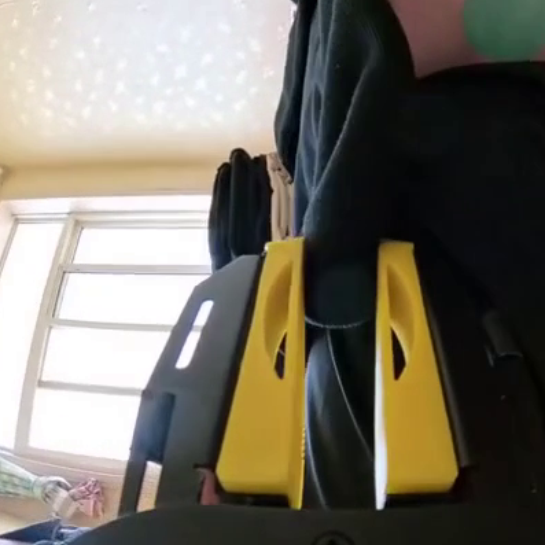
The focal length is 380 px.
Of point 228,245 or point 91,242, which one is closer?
point 228,245

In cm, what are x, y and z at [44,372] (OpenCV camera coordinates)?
(-154.8, 66.9, 233.0)

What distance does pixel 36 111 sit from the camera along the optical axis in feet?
7.38

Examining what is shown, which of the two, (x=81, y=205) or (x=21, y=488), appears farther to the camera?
(x=81, y=205)

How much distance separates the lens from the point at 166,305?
2464mm

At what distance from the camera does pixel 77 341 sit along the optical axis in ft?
7.90

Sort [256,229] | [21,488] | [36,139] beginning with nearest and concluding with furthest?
[256,229] → [21,488] → [36,139]

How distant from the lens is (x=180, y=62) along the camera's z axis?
1.93m

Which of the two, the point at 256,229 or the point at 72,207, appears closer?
the point at 256,229

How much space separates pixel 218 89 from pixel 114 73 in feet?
2.09

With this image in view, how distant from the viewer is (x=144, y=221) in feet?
9.05

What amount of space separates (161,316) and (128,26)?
1707 mm

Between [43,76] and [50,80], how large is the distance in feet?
0.17

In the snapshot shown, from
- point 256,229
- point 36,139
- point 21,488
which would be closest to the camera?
point 256,229

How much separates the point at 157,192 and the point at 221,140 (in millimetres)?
578

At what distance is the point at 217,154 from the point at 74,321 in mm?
1493

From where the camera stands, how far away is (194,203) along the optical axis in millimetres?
2644

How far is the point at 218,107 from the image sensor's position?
222.0 centimetres

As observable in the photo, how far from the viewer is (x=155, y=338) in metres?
2.36

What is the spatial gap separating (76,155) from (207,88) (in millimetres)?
1230

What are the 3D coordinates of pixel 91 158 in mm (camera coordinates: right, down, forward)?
(-1377, -825, 2660)

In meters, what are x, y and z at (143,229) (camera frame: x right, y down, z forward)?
(-0.958, -0.304, 2.760)

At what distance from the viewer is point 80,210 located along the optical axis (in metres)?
2.79
